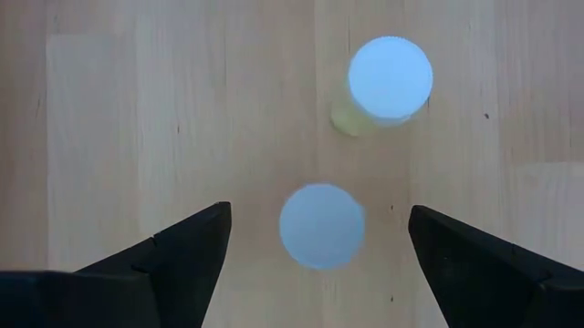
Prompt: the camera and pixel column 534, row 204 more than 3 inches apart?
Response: Yes

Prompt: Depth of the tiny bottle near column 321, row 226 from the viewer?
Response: 3.6 inches

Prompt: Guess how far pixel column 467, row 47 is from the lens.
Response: 6.0 inches

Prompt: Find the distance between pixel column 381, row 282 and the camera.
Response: 6.0 inches

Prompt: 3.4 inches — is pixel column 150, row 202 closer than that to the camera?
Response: No

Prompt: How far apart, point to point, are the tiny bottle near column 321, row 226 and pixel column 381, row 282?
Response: 3.2 inches

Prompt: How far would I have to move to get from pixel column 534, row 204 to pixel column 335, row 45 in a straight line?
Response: 5.2 inches

